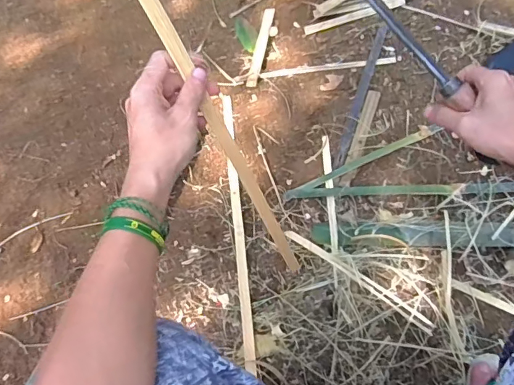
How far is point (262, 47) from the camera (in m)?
1.126
